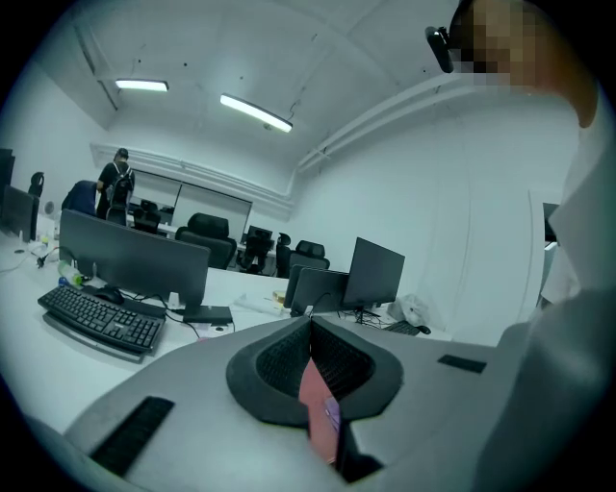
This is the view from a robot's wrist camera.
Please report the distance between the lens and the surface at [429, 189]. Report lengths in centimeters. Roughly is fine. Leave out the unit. 110
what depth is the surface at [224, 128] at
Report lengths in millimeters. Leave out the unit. 2537
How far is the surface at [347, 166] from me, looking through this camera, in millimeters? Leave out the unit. 2273
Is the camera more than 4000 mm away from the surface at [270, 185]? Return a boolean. false
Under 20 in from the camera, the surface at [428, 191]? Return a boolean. false
